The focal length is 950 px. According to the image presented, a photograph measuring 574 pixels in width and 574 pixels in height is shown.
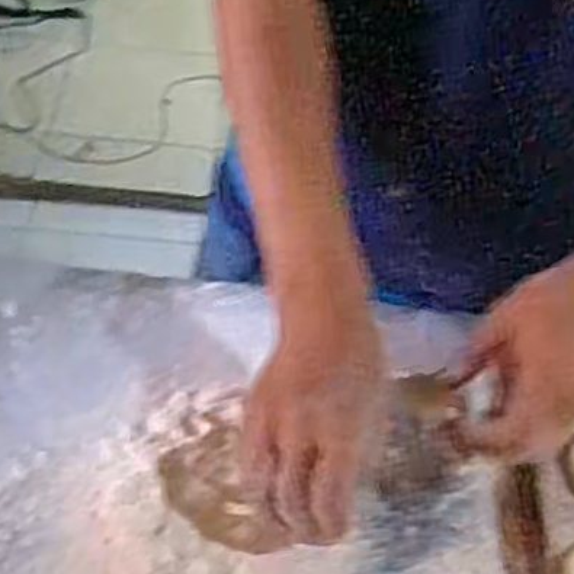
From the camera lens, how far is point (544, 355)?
0.62 metres

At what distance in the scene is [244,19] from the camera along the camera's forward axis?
2.120 ft

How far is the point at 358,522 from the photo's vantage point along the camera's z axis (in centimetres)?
62.9

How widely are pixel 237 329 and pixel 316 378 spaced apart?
0.14 m

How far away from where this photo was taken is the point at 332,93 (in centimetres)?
68.8

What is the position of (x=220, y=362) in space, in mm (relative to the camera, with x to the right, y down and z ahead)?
(-51, 58, 720)

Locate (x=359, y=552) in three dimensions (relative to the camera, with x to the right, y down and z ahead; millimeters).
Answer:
(48, 177, 626)

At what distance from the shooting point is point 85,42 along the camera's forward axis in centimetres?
273.9

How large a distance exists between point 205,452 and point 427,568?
6.67 inches

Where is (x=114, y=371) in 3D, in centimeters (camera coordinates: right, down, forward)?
(-12.9, 6.3, 70.6)

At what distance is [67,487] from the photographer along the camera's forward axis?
25.04 inches

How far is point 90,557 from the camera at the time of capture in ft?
1.97

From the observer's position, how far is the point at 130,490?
0.63 metres

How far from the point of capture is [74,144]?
2502 mm

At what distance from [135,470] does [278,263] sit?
0.561 ft

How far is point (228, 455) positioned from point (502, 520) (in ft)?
0.65

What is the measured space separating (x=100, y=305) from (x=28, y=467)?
0.510ft
